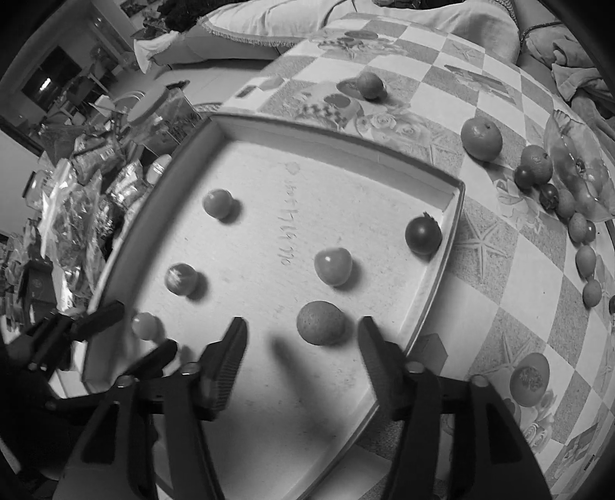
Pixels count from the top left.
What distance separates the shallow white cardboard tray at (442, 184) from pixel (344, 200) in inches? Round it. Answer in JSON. {"value_in": 3}
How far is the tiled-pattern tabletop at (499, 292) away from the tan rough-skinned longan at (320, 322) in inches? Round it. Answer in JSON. {"value_in": 5}
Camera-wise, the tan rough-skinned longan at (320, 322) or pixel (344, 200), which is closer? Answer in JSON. {"value": "tan rough-skinned longan at (320, 322)"}
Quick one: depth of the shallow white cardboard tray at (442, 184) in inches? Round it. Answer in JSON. {"value_in": 5}
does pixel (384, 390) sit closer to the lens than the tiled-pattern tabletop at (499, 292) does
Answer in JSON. {"value": true}
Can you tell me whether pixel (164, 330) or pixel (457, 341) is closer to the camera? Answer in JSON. {"value": "pixel (457, 341)"}
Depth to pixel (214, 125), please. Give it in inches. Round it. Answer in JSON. {"value_in": 7}
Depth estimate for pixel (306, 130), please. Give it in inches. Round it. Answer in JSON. {"value_in": 6}
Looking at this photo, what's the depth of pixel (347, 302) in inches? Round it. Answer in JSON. {"value_in": 5}
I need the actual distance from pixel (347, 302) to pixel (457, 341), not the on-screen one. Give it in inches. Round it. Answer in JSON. {"value_in": 3}
